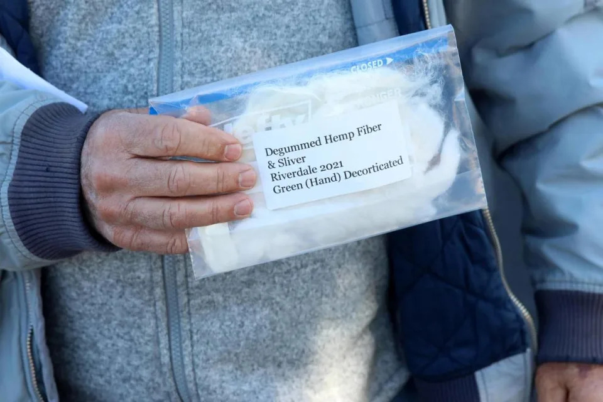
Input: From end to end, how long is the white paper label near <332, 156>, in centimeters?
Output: Approx. 9.7 centimeters.
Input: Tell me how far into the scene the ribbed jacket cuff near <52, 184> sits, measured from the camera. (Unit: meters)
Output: Approx. 0.523 meters.
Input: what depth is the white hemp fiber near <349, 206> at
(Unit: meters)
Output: Approx. 0.481 meters.
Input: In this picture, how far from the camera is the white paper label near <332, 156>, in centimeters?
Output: Approx. 47.3 centimeters.
